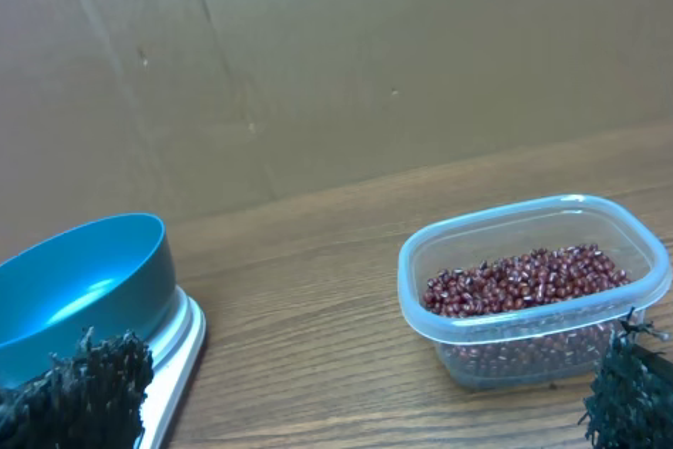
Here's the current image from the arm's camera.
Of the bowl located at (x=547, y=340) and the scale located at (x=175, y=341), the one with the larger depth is the scale.
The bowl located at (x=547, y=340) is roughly 151 millimeters across.
